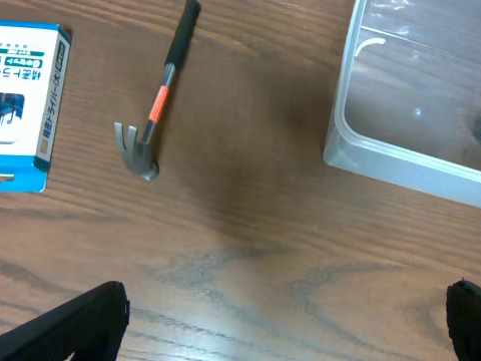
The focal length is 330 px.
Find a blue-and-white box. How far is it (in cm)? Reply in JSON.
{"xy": [17, 50], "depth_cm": 27.8}
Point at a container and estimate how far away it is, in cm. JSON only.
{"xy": [446, 58], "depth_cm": 35.3}
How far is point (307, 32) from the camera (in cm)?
34.1
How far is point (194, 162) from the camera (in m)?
0.30
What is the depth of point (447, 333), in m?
0.29
